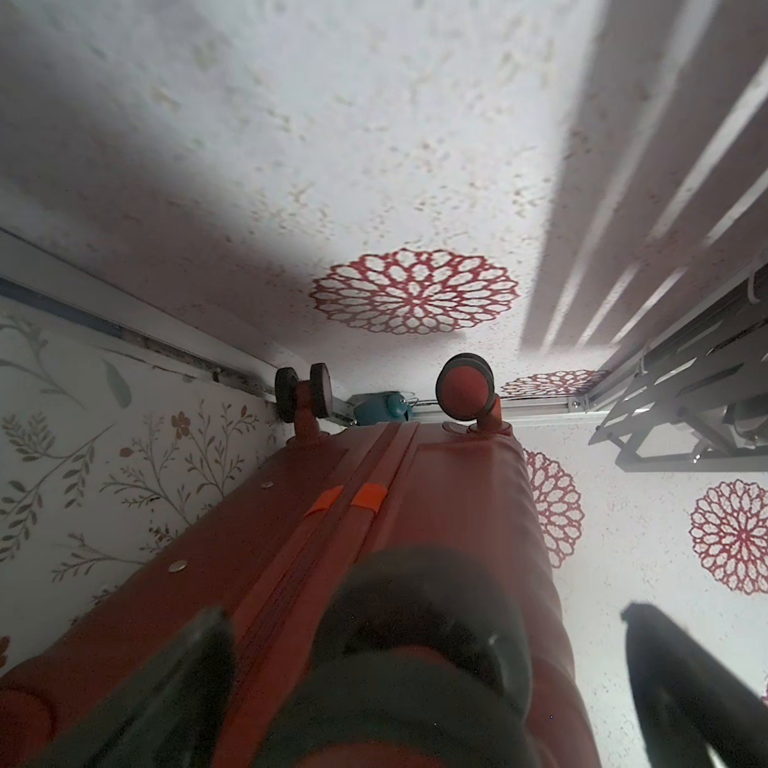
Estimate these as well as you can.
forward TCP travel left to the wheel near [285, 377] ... 31.0 cm
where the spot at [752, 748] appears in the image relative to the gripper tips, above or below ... below
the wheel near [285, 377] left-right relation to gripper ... left
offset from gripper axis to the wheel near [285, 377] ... left 15.0 cm and down 9.6 cm
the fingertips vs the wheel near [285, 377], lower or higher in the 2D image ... lower
